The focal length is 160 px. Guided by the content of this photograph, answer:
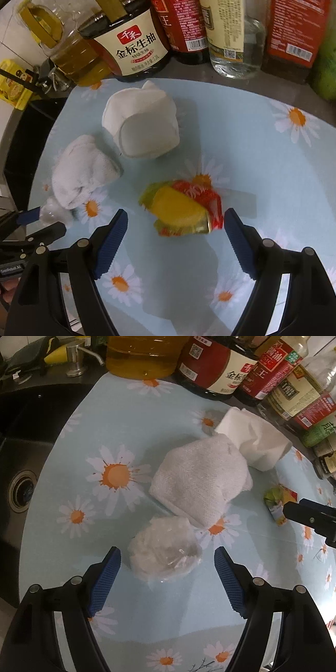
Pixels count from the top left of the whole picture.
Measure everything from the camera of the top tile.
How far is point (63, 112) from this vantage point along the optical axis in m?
0.25

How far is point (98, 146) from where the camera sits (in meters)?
0.20

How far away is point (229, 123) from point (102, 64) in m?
0.23

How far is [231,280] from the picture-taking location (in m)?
0.11

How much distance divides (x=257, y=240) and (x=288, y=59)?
0.19m

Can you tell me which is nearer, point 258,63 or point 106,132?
point 258,63

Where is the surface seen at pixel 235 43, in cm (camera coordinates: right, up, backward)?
(6.1, 11.7, -10.4)

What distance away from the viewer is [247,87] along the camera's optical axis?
0.15 meters

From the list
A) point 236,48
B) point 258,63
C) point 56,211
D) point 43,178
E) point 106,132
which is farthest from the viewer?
point 43,178

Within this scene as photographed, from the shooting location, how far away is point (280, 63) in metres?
0.12

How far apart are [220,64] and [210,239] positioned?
0.18 metres

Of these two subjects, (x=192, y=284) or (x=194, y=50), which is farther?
(x=194, y=50)

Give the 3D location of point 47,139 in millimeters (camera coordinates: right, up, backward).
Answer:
(-243, 58, -248)

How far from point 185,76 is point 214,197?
0.509 ft

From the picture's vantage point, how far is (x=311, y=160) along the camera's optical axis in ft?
0.37

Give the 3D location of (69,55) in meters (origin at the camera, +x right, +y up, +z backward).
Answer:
(-0.162, 0.182, -0.169)

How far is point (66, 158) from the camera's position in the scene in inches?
5.74

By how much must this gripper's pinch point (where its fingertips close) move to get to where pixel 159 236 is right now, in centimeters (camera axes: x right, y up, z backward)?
(-1.5, -2.7, -1.6)

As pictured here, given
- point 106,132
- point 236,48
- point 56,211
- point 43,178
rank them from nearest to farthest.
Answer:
point 236,48, point 56,211, point 106,132, point 43,178

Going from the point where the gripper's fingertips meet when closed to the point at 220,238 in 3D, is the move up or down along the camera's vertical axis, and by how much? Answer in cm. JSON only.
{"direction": "down", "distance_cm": 2.4}

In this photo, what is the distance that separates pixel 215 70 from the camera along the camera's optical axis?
169mm

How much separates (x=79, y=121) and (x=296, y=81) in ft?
1.06

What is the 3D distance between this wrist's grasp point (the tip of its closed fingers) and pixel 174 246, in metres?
0.04

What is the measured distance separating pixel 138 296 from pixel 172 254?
7.3cm

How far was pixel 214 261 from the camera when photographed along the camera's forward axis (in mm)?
123

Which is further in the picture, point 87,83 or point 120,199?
point 87,83

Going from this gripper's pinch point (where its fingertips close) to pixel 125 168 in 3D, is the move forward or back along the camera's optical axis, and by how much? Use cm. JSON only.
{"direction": "forward", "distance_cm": 4.5}
